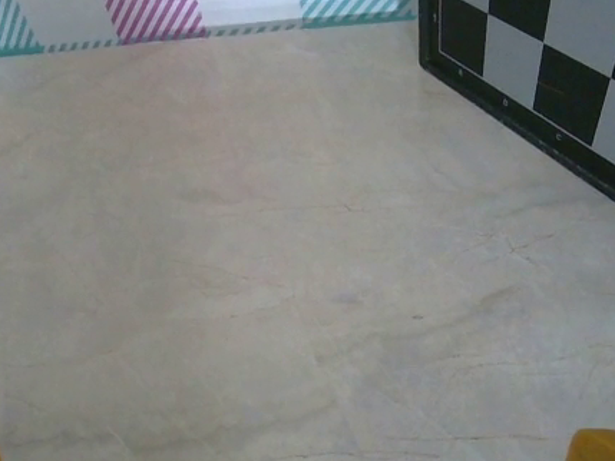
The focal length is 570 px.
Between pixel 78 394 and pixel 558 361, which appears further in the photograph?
pixel 78 394

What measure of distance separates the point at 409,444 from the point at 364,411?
2.2 cm

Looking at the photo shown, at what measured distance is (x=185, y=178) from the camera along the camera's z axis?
13.88 inches

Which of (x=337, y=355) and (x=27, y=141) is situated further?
(x=27, y=141)

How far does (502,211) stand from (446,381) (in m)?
0.102

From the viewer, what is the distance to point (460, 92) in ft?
1.186

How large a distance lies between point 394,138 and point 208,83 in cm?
15.6

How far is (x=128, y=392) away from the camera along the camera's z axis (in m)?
0.255

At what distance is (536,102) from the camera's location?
0.307m

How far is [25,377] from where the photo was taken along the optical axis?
26.9 centimetres

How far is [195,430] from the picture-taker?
9.38 inches

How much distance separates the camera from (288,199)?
12.81 inches

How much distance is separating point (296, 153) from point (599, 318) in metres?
0.189

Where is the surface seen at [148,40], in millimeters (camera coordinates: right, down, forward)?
(-146, -174, 513)

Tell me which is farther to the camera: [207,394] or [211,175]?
[211,175]

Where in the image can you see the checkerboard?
(595, 52)

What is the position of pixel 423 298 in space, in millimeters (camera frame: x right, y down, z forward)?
(54, 32, 268)

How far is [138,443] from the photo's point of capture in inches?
9.35
